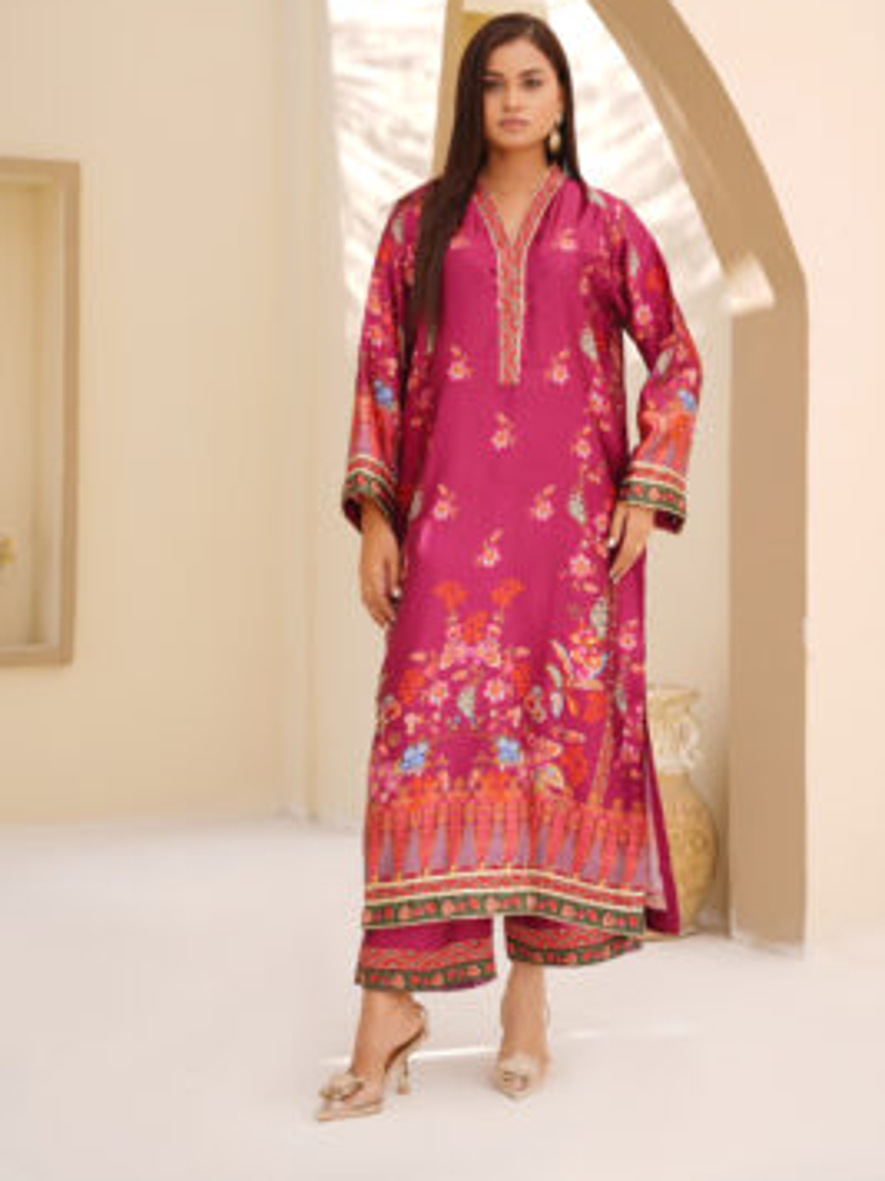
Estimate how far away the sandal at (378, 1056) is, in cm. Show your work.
Edges: (405, 995), (352, 1118)
Physical size ≈ 20.9 cm
Size in the image = √((405 − 352)² + (1118 − 995)²) = 134 px
Focal length ≈ 2480 px
Depth = focal length × physical size / size in the image = 2480 × 20.9 / 134 = 386.8 cm
